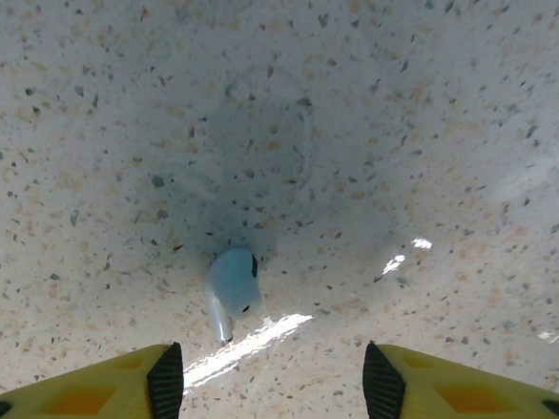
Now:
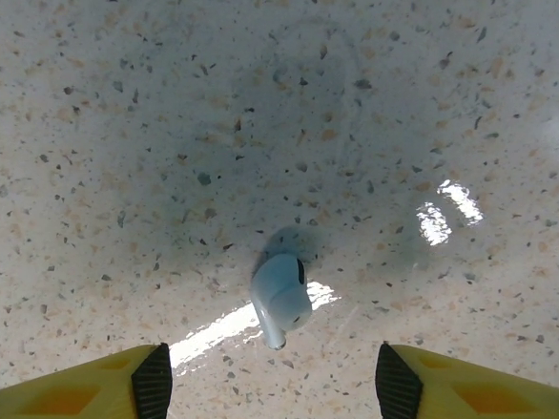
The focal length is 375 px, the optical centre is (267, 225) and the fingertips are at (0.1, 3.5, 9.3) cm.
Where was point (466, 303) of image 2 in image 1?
[399, 305]
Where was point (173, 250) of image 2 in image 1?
[124, 250]
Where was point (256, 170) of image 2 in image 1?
[207, 175]
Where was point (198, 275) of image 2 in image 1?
[148, 275]
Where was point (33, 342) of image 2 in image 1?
out of view
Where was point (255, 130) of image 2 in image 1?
[207, 138]
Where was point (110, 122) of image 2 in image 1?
[68, 124]
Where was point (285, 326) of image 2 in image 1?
[235, 316]
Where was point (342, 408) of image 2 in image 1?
[287, 413]
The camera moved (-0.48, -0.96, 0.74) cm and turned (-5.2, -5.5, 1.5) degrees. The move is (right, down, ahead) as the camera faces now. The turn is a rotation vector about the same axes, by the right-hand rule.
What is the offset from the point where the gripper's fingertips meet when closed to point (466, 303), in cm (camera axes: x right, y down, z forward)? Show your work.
In image 1: (399, 305)
Lens distortion: small
Without the rotation = (399, 305) rotated by (5.2, 5.5, -1.5) degrees = (440, 268)
Shift in y = 268 - 303 = -35 px
Pixels from centre = 268 - 225 = 43 px
Depth = (focal length × move down - pixels from centre × move ahead) / shift = (375 × (-0.96) - 43 × 0.74) / (-35) = (-360 - 31.82) / (-35) = -391.82 / (-35) = 11.2 cm
Right of the camera = (x - centre x) × depth / focal length = (466 - 267) × 11.2 / 375 = 5.9 cm
Down from the camera = (y - centre y) × depth / focal length = (303 - 225) × 11.2 / 375 = 2.3 cm
Offset = (right, down, depth) - fingertips = (5.9, 2.3, 11.2) - (0.1, 3.5, 9.3) = (5.8, -1.2, 1.9) cm
Between the fingers? no
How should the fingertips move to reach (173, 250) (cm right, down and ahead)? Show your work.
In image 1: (124, 250)
Lens distortion: small
Without the rotation = (124, 250) rotated by (5.2, 5.5, -1.5) degrees = (164, 219)
Shift in y = 219 - 250 = -31 px
Pixels from centre = 219 - 225 = -6 px
Depth = (focal length × move down - pixels from centre × move ahead) / shift = (375 × (-0.96) - (-6) × 0.74) / (-31) = (-360 - (-4.44)) / (-31) = -355.56 / (-31) = 11.5 cm
Right of the camera = (x - centre x) × depth / focal length = (173 - 267) × 11.5 / 375 = -2.9 cm
Down from the camera = (y - centre y) × depth / focal length = (250 - 225) × 11.5 / 375 = 0.8 cm
Offset = (right, down, depth) - fingertips = (-2.9, 0.8, 11.5) - (0.1, 3.5, 9.3) = (-3.0, -2.7, 2.2) cm
Between the fingers? no
